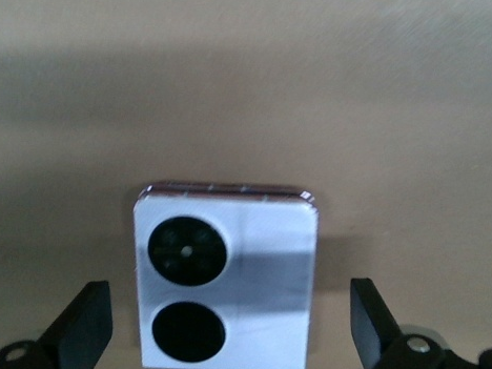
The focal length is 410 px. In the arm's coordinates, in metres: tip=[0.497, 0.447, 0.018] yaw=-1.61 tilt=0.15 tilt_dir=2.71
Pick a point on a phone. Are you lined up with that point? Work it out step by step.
Phone: pixel (228, 279)
Where the gripper would land: (231, 284)
Error right in the picture ≈ -0.002 m
Error up in the picture ≈ 0.003 m
Picture right, in the arm's axes = (cos(yaw), sin(yaw)) = (cos(-1.61), sin(-1.61)) = (-0.039, -0.999)
Picture up, in the arm's axes = (-sin(yaw), cos(yaw)) = (0.999, -0.039)
Move = error right * picture right + error up * picture up = -0.002 * (-0.039, -0.999) + 0.003 * (0.999, -0.039) = (0.003, 0.002) m
New position = tip + move = (0.497, 0.447) + (0.003, 0.002) = (0.500, 0.449) m
Length of the move = sqrt(0.003^2 + 0.002^2) = 0.004 m
Lined up (within 0.02 m)? 0.004 < 0.02, so yes
